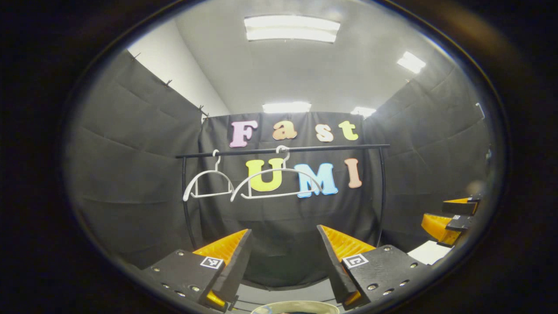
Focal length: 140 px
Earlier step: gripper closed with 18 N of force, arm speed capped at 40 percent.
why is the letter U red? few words It's yellow-green, not red.
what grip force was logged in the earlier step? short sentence The gripper closed with 18 N of force.
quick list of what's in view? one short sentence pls Two hangers on a black rail, colourful letters on dark curtains, ceiling lights and orange-and-black gripper fingers.
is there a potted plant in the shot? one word No
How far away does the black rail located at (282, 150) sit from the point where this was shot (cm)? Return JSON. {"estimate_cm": 51.7}
